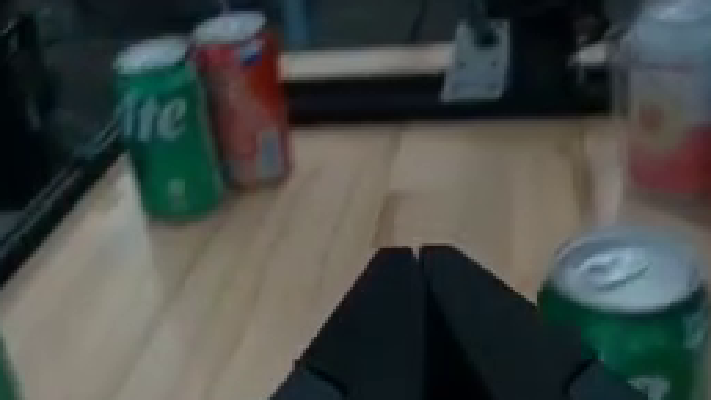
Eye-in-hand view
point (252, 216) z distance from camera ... 657 millimetres
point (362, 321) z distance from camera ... 84 millimetres
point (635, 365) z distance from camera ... 317 millimetres
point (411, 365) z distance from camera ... 74 millimetres
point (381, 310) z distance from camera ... 86 millimetres
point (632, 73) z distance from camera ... 578 millimetres
